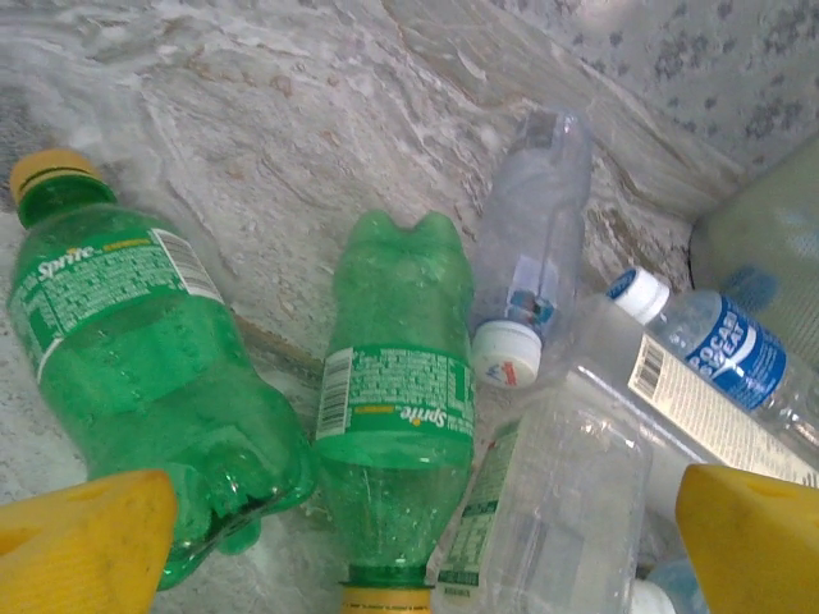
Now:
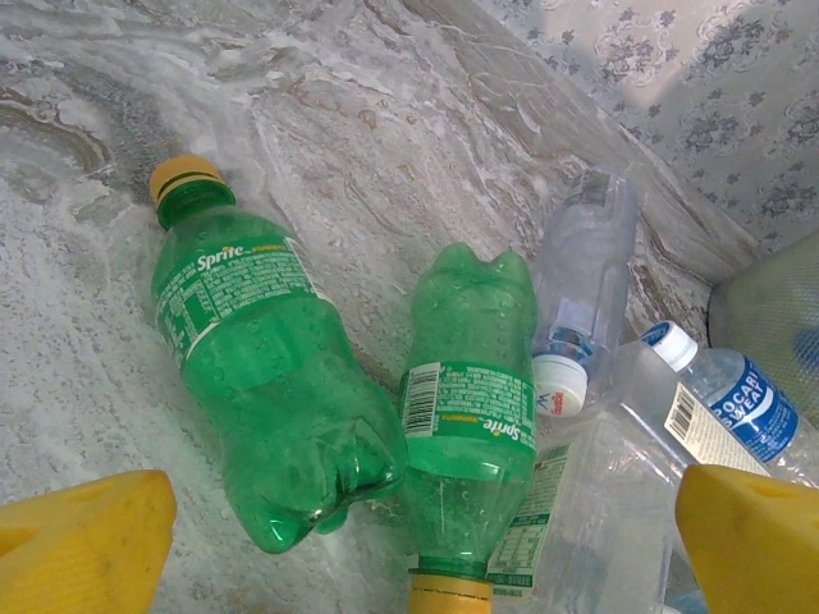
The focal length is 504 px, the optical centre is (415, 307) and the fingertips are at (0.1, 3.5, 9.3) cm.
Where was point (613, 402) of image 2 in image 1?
[570, 366]
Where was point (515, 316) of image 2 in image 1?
[438, 285]
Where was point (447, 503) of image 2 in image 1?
[371, 505]
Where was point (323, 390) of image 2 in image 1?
[193, 400]
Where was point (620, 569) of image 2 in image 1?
[583, 552]
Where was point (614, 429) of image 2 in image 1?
[572, 396]
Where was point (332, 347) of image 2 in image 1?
[207, 348]
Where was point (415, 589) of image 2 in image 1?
[343, 604]
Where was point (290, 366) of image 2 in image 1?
[151, 377]
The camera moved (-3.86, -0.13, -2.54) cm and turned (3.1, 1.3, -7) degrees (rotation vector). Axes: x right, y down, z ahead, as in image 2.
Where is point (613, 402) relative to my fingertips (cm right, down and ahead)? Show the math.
Match in image 1: (570, 366)
Lens distortion: small
With the camera's turn undone = (570, 366) rotated by (-3.1, -1.3, 7) degrees = (549, 411)
Parallax in x = 549 − 613 = -64 px
Pixels from centre = 549 − 415 = 134 px
Depth = (focal length × move right − pixels from centre × move ahead) ÷ parallax = (504 × (-3.86) − 134 × (-2.54)) ÷ (-64) = (-1945.44 − (-340.36)) ÷ (-64) = -1605.08 ÷ (-64) = 25.1 cm
Right of the camera = (x − centre x) × depth ÷ focal length = (613 − 415) × 25.1 ÷ 504 = 9.9 cm
Down from the camera = (y − centre y) × depth ÷ focal length = (402 − 307) × 25.1 ÷ 504 = 4.7 cm
Offset = (right, down, depth) − fingertips = (9.9, 4.7, 25.1) − (0.1, 3.5, 9.3) = (9.8, 1.2, 15.8) cm
Is that point where the fingertips would close? no
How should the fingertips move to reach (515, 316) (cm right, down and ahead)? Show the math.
Match in image 1: (438, 285)
Lens distortion: small
With the camera's turn undone = (438, 285) rotated by (-3.1, -1.3, 7) degrees = (427, 314)
Parallax in x = 427 − 515 = -88 px
Pixels from centre = 427 − 415 = 12 px
Depth = (focal length × move right − pixels from centre × move ahead) ÷ parallax = (504 × (-3.86) − 12 × (-2.54)) ÷ (-88) = (-1945.44 − (-30.48)) ÷ (-88) = -1914.96 ÷ (-88) = 21.8 cm
Right of the camera = (x − centre x) × depth ÷ focal length = (515 − 415) × 21.8 ÷ 504 = 4.3 cm
Down from the camera = (y − centre y) × depth ÷ focal length = (316 − 307) × 21.8 ÷ 504 = 0.4 cm
Offset = (right, down, depth) − fingertips = (4.3, 0.4, 21.8) − (0.1, 3.5, 9.3) = (4.2, -3.1, 12.5) cm
Is that point where the fingertips would close? no
